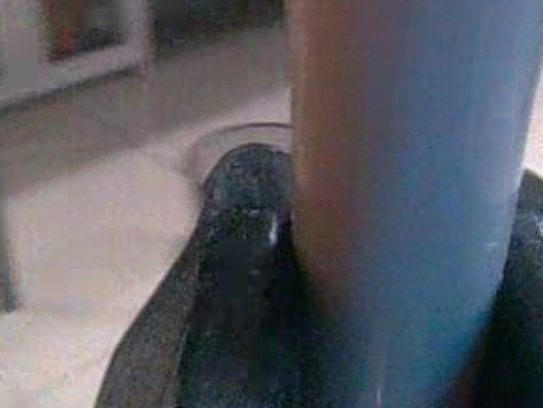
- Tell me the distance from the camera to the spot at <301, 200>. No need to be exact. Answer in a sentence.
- The depth is 7 cm.
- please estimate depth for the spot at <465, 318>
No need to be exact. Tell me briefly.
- Estimated at 7 cm.
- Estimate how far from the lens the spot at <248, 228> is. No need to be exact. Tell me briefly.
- Roughly 8 cm from the viewpoint.
